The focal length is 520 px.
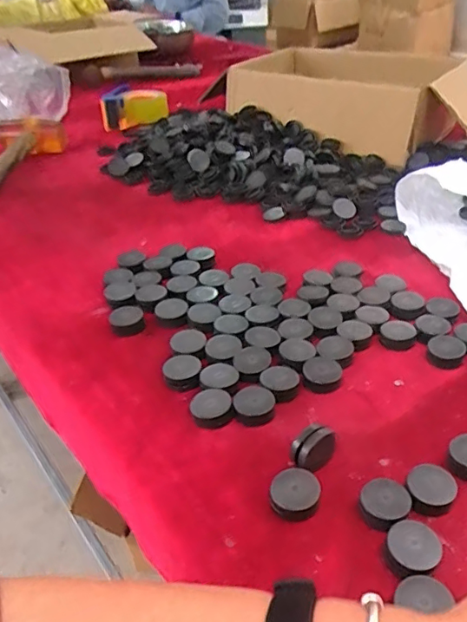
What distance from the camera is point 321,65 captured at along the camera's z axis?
1.133m

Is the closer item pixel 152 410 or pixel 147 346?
pixel 152 410

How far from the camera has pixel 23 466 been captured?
140.7 centimetres

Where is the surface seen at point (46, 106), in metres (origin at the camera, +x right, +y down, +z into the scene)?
(-0.413, -0.451, 1.253)

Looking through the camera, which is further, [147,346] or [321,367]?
[147,346]

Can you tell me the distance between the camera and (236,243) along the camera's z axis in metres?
0.674

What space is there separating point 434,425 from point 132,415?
242mm

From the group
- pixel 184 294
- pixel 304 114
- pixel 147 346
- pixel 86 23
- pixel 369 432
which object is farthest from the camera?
pixel 86 23

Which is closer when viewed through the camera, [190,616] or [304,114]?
[190,616]

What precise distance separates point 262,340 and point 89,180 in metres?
0.565

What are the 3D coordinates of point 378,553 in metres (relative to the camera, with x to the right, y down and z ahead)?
(0.091, 0.152, 0.307)

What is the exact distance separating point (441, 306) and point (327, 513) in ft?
0.892

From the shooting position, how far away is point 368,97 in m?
0.933

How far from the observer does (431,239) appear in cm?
64.1

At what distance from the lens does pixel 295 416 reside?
1.346ft

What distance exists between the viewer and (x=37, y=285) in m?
0.596

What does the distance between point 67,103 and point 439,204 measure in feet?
2.788

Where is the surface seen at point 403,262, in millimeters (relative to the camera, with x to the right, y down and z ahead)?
(200, -57, 609)

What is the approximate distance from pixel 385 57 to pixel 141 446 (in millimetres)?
1020

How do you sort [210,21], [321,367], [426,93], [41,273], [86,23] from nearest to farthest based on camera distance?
[321,367] < [41,273] < [426,93] < [86,23] < [210,21]

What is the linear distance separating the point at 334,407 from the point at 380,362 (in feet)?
0.245

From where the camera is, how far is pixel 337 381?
43.5 cm

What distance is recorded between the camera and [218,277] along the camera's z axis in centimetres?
58.6
